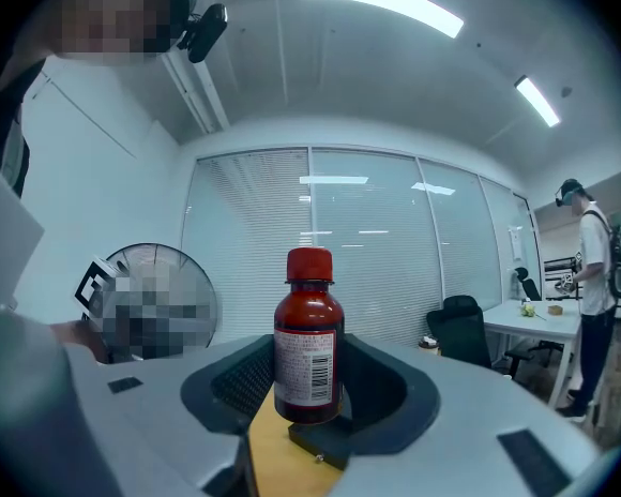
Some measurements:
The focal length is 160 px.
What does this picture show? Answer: A gripper's jaws are around a small capped bottle in a bright office with glass partitions, a desk, chairs and a person standing on the right.
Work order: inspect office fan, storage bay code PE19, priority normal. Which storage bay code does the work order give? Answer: Bay code PE19
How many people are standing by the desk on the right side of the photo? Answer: One person is standing there.
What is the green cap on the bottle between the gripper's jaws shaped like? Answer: The cap is not green but red, and it is shaped like a short cylinder.
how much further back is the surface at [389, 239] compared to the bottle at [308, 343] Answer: 43.9 inches
